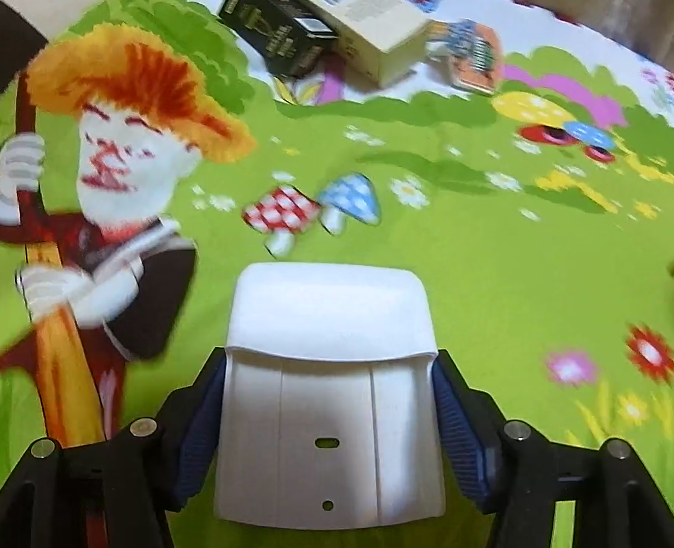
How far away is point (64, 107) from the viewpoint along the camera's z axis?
4.58 inches

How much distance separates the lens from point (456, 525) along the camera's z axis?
0.094 m

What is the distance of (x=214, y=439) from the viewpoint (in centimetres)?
8.9

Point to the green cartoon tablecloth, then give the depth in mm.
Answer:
(486,274), 152 mm

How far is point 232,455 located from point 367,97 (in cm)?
23.8

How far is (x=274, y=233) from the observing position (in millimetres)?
160

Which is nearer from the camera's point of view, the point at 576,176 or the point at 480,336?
the point at 480,336

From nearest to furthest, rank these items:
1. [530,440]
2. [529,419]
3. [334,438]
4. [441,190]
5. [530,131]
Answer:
[530,440], [334,438], [529,419], [441,190], [530,131]

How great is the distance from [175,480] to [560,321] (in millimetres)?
152

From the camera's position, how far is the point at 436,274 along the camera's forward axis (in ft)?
0.496

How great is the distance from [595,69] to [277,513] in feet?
1.476

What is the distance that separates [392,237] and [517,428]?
0.334 ft

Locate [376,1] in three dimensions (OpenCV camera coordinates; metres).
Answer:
(0.029, -0.189, 0.207)

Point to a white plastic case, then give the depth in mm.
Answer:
(328, 359), 100 mm

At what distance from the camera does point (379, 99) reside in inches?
9.52

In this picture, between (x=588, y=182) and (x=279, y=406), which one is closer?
(x=279, y=406)

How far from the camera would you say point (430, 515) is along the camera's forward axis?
3.41 inches

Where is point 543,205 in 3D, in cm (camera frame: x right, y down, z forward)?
(11.6, -3.7, 18.3)

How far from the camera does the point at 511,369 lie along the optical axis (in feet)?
0.415
